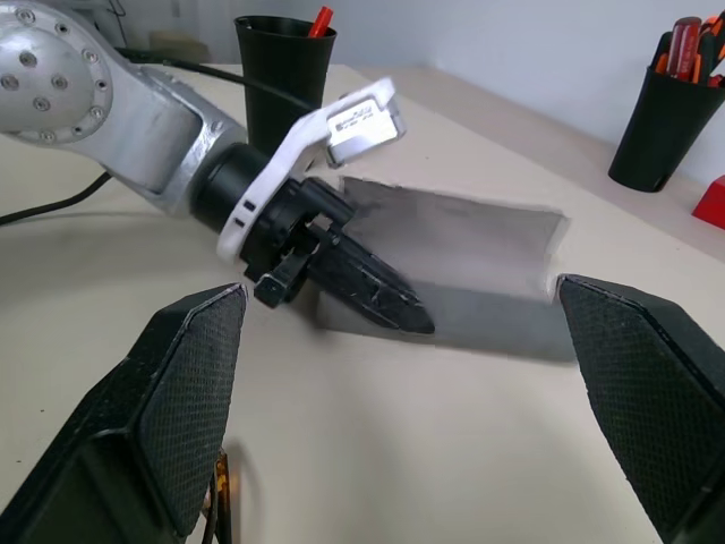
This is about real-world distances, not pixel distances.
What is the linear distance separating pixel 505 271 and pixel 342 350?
14.0cm

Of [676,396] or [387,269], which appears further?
[387,269]

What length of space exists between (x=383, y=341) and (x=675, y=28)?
17.50 inches

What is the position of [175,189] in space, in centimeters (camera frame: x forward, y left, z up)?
(21.2, 8.7, 3.8)

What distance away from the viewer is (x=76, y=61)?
182mm

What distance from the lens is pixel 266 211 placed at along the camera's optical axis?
20.6cm

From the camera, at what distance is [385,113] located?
20.3cm

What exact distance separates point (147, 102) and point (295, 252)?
0.306 ft

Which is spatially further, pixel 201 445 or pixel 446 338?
pixel 446 338

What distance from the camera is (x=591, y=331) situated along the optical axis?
0.088 m

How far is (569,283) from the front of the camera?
0.098 meters

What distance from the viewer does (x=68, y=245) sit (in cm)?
27.7

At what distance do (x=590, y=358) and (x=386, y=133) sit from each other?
145 millimetres

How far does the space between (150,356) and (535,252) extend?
0.320m

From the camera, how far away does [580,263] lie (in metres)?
0.338

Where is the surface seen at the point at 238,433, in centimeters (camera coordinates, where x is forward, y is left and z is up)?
(19.3, 5.2, -7.1)

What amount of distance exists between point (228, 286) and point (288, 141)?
12.7 cm

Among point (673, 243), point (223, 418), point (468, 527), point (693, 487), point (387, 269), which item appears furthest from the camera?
point (673, 243)

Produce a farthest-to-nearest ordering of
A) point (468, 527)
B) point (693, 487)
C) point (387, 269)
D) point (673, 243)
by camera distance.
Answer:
point (673, 243) → point (387, 269) → point (468, 527) → point (693, 487)

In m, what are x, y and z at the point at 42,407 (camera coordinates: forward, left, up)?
(0.192, 0.136, -0.059)

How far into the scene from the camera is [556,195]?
0.443 metres

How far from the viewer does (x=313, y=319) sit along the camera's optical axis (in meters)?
0.254

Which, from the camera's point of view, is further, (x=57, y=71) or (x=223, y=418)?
(x=57, y=71)
